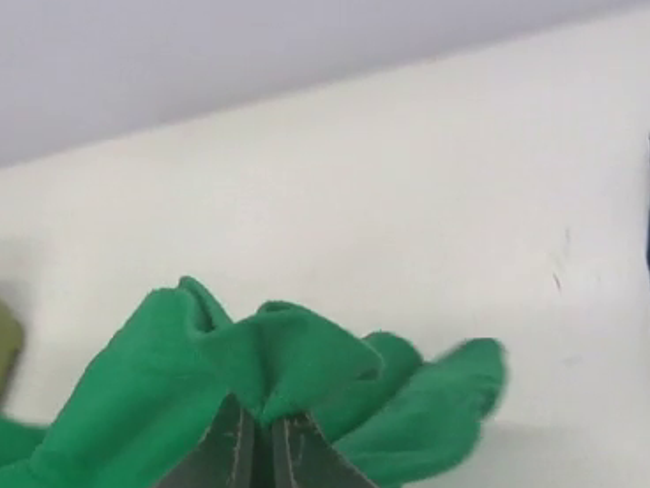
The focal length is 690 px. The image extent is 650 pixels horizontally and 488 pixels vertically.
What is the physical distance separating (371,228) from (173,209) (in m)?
0.248

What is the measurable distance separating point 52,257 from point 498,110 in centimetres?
53.0

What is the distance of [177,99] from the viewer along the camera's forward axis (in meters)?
0.848

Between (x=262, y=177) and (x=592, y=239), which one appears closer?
(x=592, y=239)

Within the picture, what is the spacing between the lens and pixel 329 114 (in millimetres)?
773

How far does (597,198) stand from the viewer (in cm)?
58.7

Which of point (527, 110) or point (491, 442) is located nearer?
point (491, 442)

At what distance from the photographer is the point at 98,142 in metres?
0.914

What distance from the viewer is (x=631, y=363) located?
19.35 inches

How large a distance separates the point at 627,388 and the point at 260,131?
482 millimetres

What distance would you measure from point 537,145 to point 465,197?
80 millimetres

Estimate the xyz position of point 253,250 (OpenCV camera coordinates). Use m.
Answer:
(-0.072, 0.007, 0.695)

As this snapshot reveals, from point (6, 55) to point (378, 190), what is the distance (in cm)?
47.6

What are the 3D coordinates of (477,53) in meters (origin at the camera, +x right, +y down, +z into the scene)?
(0.157, -0.194, 0.745)

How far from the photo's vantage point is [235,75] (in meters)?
0.808

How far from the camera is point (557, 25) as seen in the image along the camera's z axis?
0.724m

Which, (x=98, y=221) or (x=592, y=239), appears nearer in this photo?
(x=592, y=239)

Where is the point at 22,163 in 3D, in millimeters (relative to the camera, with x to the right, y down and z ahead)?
(-429, -115, 959)

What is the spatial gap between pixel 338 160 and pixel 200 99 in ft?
0.726

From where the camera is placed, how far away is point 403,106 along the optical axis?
73.7 cm

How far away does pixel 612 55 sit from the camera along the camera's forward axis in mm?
679
